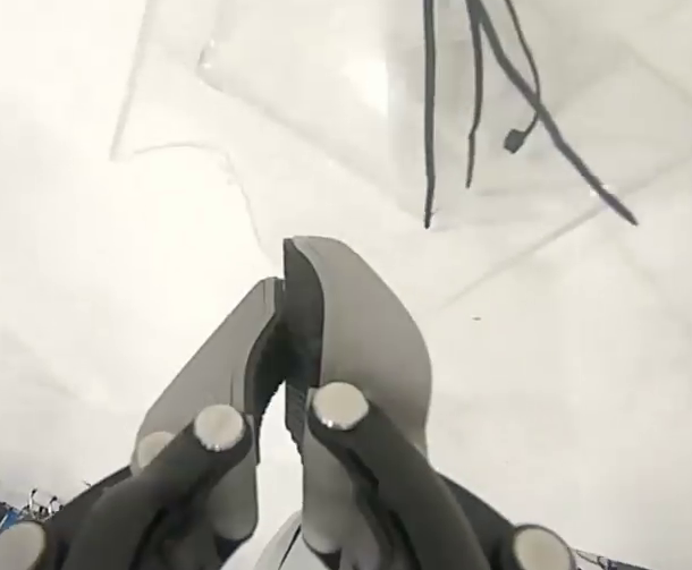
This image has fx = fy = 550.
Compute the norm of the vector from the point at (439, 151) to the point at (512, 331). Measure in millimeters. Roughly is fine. 78
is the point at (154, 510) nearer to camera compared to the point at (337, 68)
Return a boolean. True
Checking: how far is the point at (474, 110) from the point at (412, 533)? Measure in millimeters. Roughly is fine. 101
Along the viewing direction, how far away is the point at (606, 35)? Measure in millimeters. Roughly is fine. 116
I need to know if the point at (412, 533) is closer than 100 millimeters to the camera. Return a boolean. True
